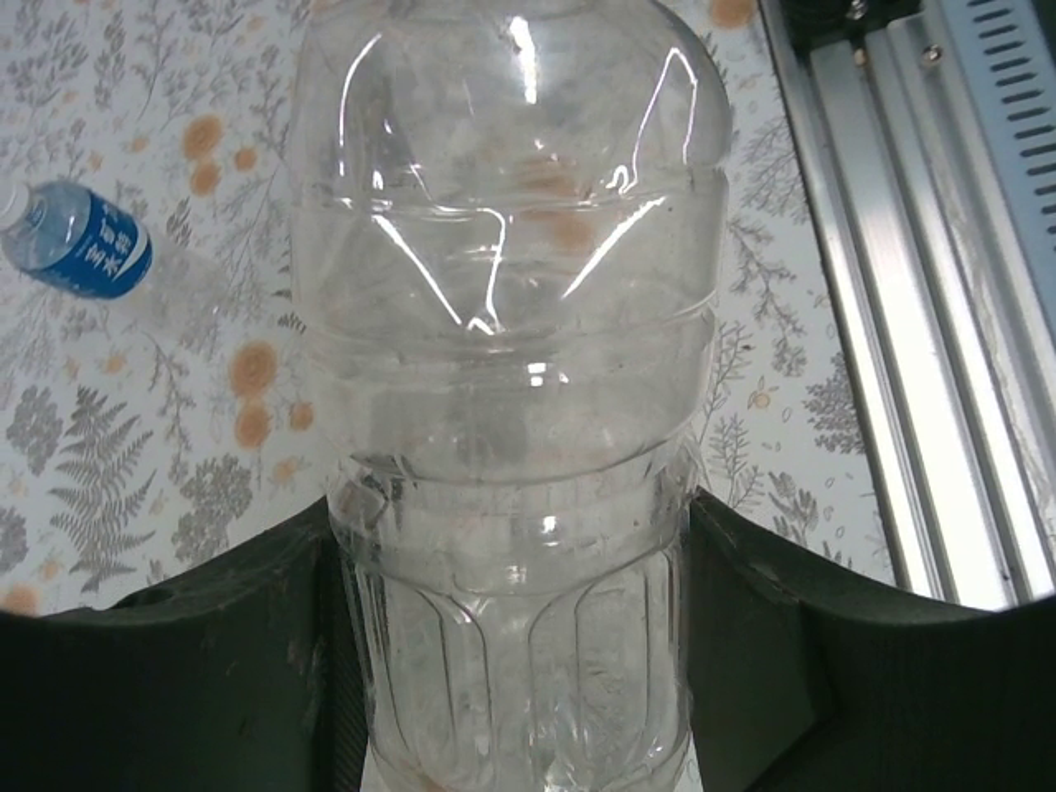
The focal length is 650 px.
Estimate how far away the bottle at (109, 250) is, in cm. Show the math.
Real span ≈ 5.5 cm
Edges: (89, 297), (125, 213)
Span in pixels = sqrt((125 - 89)^2 + (297 - 213)^2) = 91 px
Depth = focal length * real span / span in pixels = 650 * 5.5 / 91 = 39.3 cm
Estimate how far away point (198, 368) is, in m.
0.466
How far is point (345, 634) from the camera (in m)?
0.112
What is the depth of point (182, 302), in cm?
46.4
